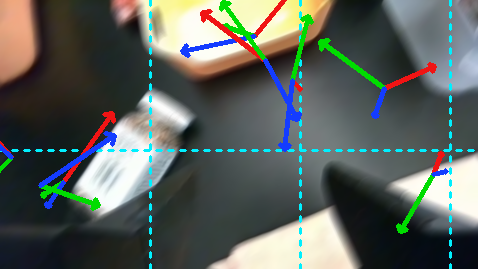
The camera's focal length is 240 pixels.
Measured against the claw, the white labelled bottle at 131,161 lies left.
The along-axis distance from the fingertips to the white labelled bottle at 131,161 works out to 70 mm.
